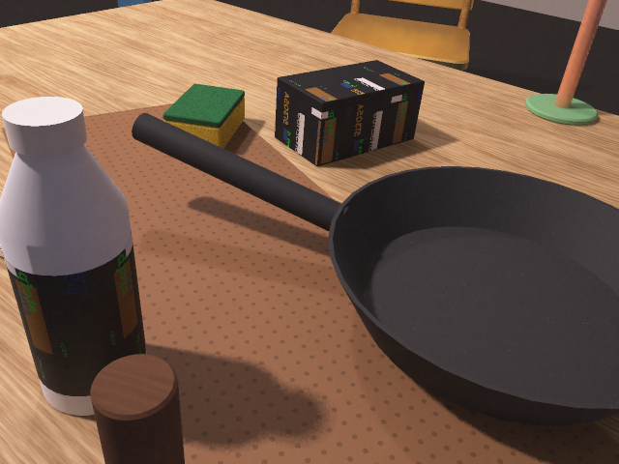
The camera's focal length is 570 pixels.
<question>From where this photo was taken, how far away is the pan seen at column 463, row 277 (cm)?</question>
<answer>40.8 cm</answer>
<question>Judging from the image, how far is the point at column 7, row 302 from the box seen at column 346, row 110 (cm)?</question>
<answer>32.2 cm</answer>
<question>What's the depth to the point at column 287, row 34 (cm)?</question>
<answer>90.3 cm</answer>
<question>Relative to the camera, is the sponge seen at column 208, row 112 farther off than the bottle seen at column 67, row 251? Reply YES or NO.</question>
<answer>YES</answer>
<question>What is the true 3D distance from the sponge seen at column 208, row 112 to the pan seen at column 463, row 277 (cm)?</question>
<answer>28.8 cm</answer>
